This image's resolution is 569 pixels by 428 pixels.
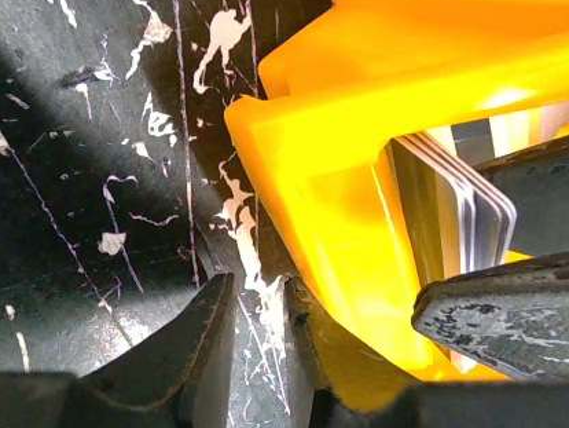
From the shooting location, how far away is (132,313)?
0.451 feet

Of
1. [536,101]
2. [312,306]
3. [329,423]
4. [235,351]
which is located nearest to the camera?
[329,423]

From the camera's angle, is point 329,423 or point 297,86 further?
point 297,86

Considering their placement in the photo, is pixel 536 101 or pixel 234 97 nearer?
pixel 536 101

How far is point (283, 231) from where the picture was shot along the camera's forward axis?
0.412 ft

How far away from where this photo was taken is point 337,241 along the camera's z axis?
0.407ft

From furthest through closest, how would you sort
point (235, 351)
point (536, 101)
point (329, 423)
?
point (235, 351)
point (536, 101)
point (329, 423)

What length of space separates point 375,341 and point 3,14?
0.382 ft

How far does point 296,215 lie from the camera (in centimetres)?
11.6

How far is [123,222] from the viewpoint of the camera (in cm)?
12.5

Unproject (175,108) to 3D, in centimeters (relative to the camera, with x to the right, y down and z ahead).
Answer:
(-2.5, -2.5, 12.3)

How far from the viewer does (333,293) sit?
0.134 m

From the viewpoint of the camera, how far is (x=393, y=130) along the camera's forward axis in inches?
3.76

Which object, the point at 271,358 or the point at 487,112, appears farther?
the point at 271,358

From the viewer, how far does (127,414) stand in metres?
0.043

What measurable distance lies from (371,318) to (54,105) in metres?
0.092

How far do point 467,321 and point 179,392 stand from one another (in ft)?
0.182

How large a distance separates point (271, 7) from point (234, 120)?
4.3 cm

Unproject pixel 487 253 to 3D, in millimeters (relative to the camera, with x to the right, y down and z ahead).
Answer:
(44, 9, 116)

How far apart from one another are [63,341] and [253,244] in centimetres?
5.9

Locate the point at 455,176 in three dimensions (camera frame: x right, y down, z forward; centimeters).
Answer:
(3.4, -0.7, 10.7)

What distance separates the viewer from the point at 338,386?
7.3cm

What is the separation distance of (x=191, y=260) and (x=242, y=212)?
0.065 ft
